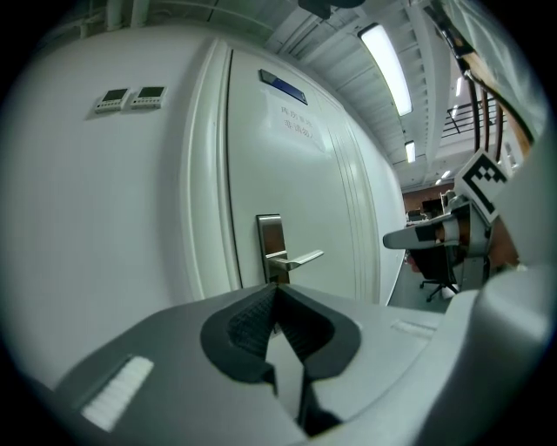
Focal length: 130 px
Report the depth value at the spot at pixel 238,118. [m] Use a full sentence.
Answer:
From the look of it, the spot at pixel 238,118 is 0.309 m from the camera.
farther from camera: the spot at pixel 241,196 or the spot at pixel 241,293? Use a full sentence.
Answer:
Out of the spot at pixel 241,196 and the spot at pixel 241,293, the one further from the camera is the spot at pixel 241,196.
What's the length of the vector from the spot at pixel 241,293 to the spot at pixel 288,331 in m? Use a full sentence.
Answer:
A string stretched from the spot at pixel 241,293 to the spot at pixel 288,331 would measure 0.049 m.
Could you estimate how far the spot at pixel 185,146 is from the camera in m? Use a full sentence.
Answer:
The distance from the camera to the spot at pixel 185,146 comes out to 0.213 m.
